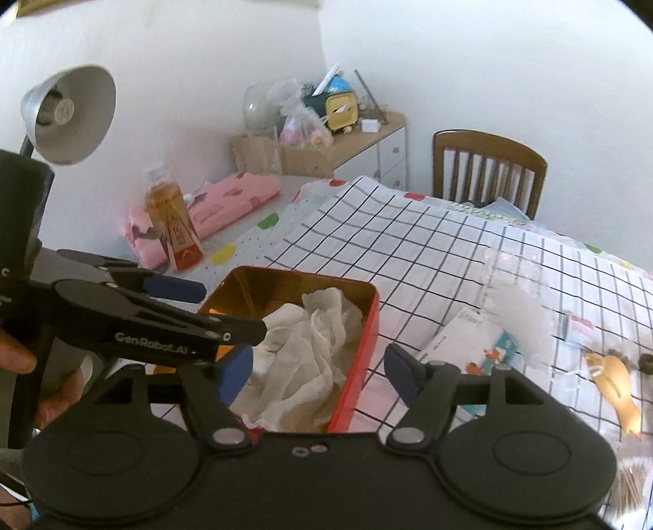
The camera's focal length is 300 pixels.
**dist pixel (311, 153) to pixel (255, 76)? Give it in m.**
~0.419 meters

**Report the depth value at pixel (255, 76). Give it in m.**
~0.830 meters

**What is the distance between the camera and pixel (107, 309)? Give it in m.**
~0.108 meters

**Is pixel (489, 124) located more distant from the camera compared to pixel (562, 378)?**
yes

